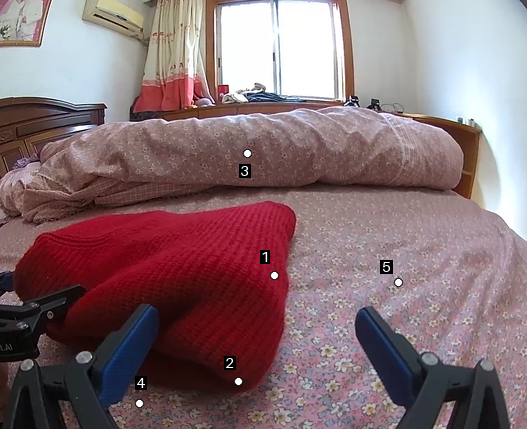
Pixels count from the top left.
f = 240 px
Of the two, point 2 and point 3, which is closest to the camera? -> point 2
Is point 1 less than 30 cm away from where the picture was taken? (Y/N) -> Y
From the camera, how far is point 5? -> 21 cm
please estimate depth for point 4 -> 10 cm
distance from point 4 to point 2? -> 8 cm
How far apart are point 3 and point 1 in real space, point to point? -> 35 cm
